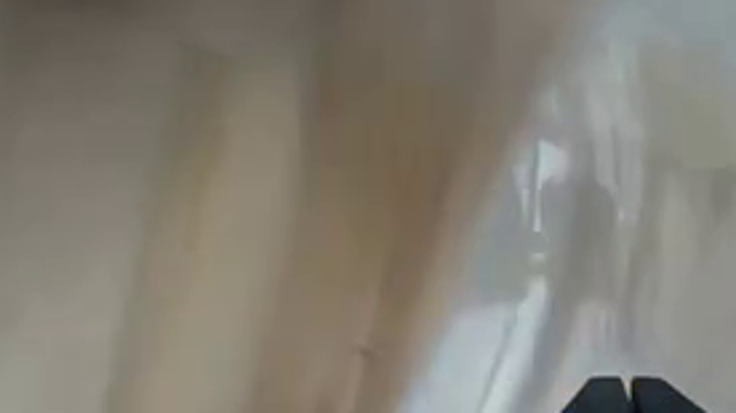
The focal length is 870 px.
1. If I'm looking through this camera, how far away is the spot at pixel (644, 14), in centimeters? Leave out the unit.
22.3
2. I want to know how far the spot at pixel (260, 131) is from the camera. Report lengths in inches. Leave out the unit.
8.9
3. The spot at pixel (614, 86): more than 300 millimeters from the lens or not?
no
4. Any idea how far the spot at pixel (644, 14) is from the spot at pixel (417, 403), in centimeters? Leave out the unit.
12.1
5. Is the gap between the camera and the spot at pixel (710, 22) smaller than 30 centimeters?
yes
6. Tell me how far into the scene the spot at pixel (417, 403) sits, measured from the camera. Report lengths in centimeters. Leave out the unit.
23.4
